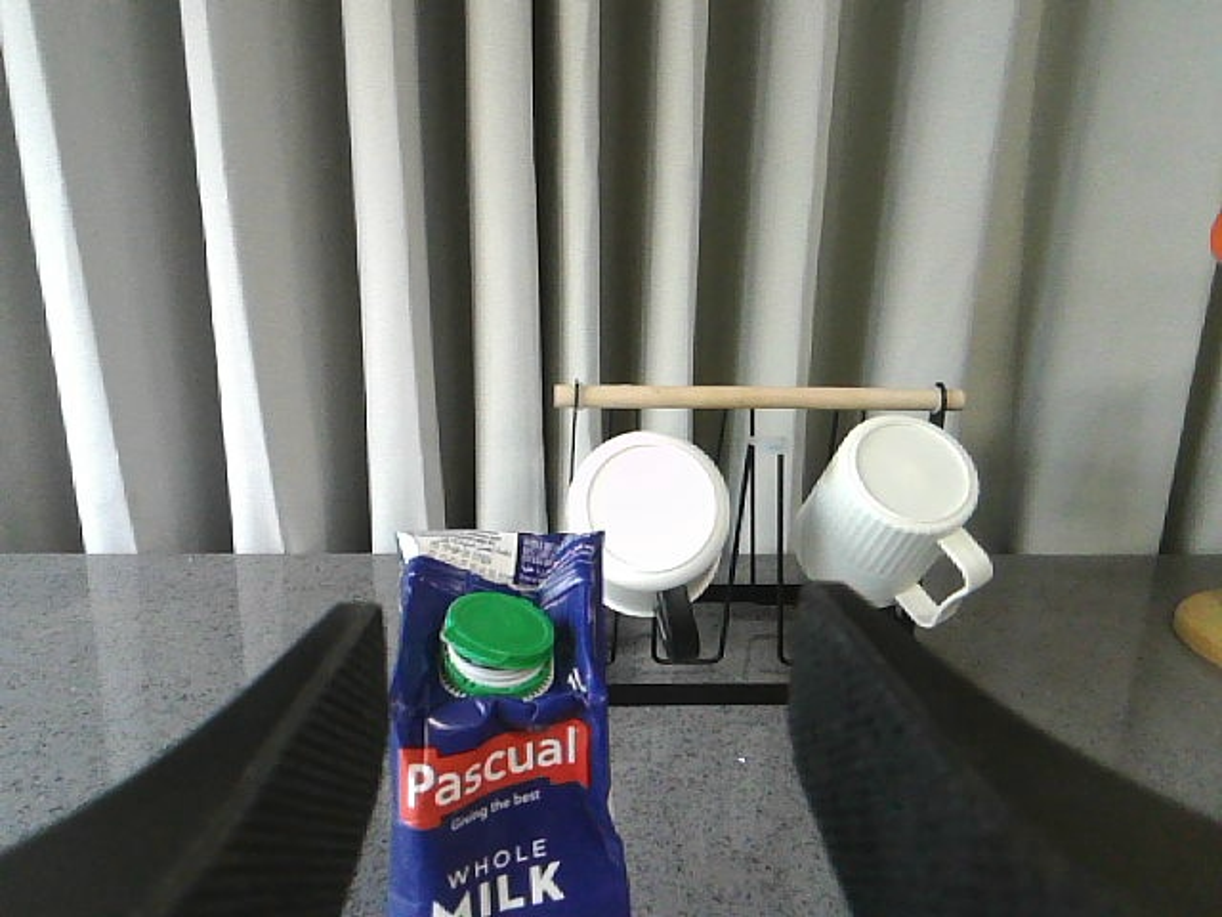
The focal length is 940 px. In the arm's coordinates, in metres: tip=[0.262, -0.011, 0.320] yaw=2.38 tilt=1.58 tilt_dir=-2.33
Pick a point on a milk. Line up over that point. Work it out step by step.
Milk: pixel (501, 734)
Spot straight below the gripper: below the picture
Offset right in the picture ≈ -0.022 m
Offset up in the picture ≈ 0.103 m
Picture right, in the arm's axes = (cos(yaw), sin(yaw)) = (cos(2.38), sin(2.38)) = (-0.724, 0.690)
Picture up, in the arm's axes = (-sin(yaw), cos(yaw)) = (-0.690, -0.724)
Move = offset right × picture right + offset up × picture up = -0.022 × (-0.724, 0.690) + 0.103 × (-0.690, -0.724) = (-0.055, -0.090) m
Target = tip + move = (0.262, -0.011) + (-0.055, -0.090) = (0.207, -0.101) m
Distance to move = √((-0.055)² + (-0.090)²) = 0.105 m
Lined up already (within 0.02 m)? 0.105 ≥ 0.02, so no
